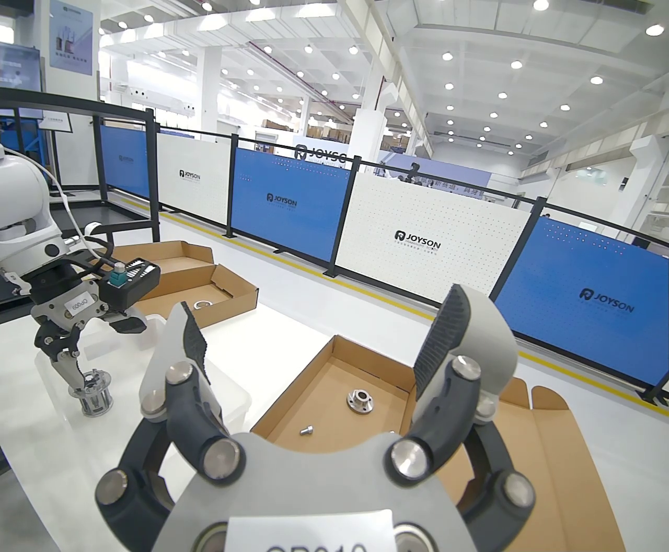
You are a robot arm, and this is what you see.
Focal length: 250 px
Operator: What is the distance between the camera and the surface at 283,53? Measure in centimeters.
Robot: 395 cm
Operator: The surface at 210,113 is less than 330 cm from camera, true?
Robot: No
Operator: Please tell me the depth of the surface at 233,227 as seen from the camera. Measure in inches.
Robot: 79 in
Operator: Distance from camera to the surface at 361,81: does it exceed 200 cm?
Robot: Yes
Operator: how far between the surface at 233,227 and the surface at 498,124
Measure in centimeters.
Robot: 558 cm
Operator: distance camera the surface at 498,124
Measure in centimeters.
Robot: 477 cm
